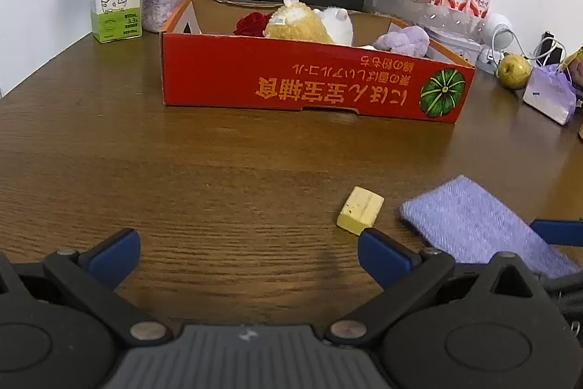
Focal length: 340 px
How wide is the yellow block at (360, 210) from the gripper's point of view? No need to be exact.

About 0.02 m

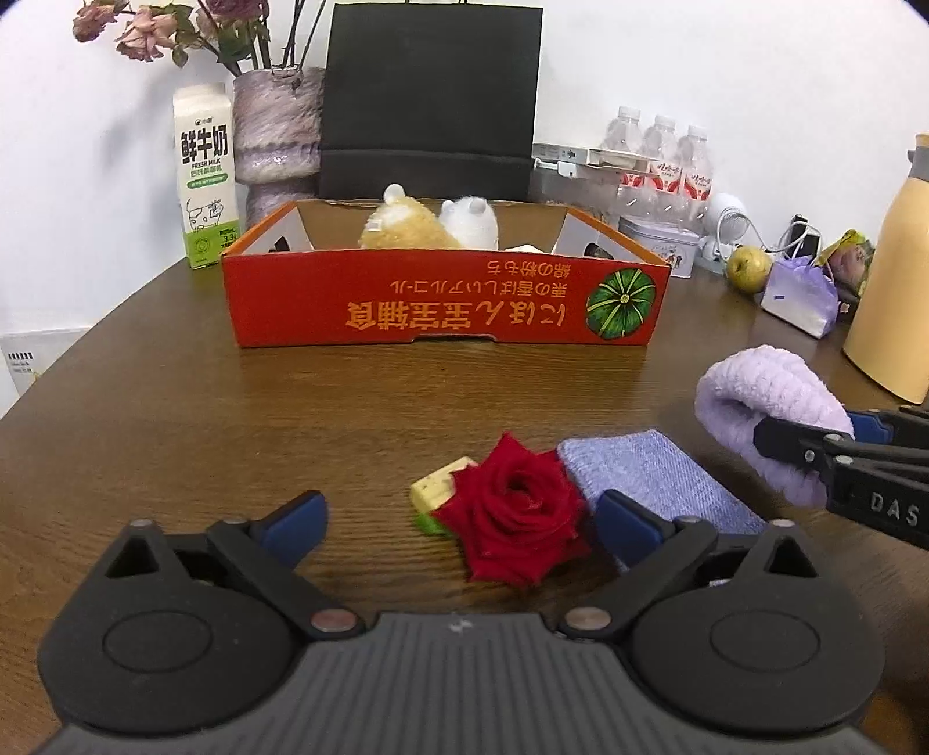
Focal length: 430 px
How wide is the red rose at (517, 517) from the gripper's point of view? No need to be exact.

About 0.05 m

